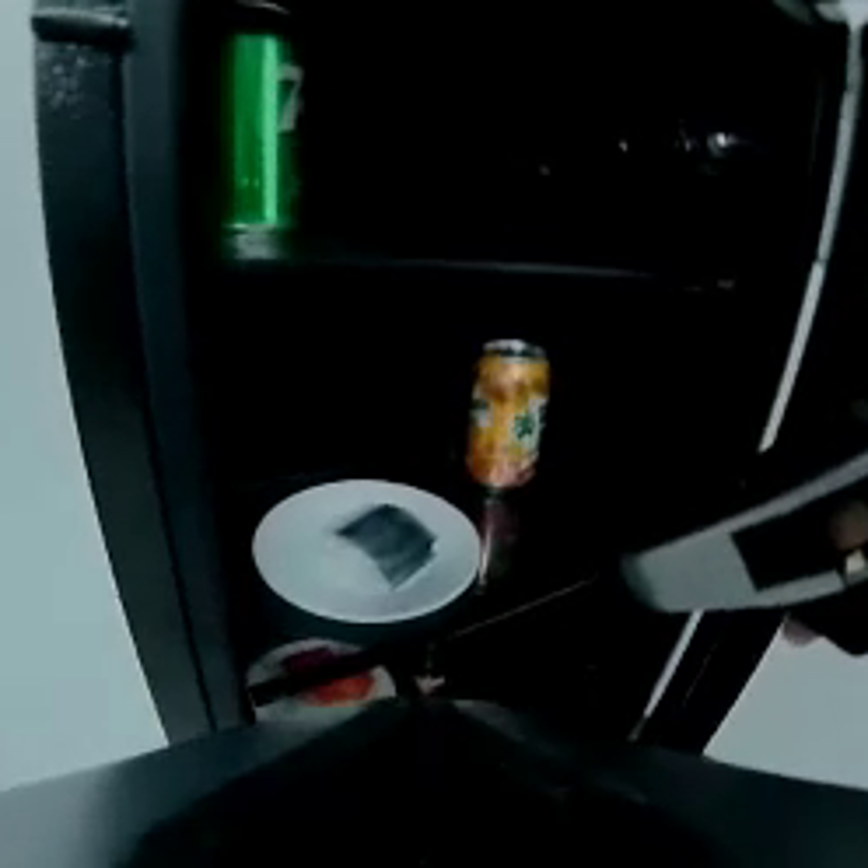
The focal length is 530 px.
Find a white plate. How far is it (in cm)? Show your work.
Pixel: (306, 565)
Edges: (253, 551), (477, 551)
Size in pixels = 477 - 253 = 224 px
Actual size ≈ 14.6 cm
Distance = focal length * actual size / size in pixels = 530 * 14.6 / 224 = 34.5 cm
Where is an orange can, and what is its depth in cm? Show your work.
Pixel: (509, 376)
Edges: (494, 489), (519, 340)
Size in pixels = sqrt((519 - 494)^2 + (489 - 340)^2) = 151 px
Actual size ≈ 12.0 cm
Distance = focal length * actual size / size in pixels = 530 * 12.0 / 151 = 42.1 cm
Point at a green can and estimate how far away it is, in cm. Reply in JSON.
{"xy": [260, 54], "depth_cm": 20.6}
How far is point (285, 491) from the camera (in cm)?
43.4
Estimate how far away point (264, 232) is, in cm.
24.9
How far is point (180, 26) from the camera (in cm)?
9.8
